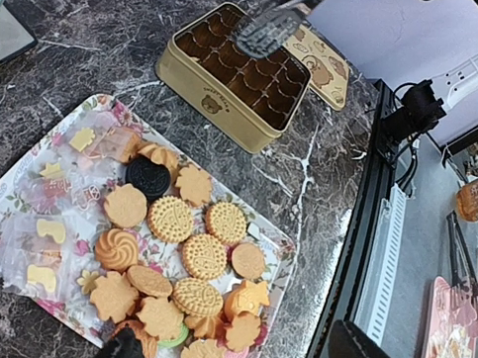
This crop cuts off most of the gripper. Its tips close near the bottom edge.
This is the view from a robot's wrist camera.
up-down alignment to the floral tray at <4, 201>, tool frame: 4.8 centimeters down
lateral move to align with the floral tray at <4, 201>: 20.4 centimeters left
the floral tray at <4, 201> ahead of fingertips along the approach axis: 15.5 centimeters
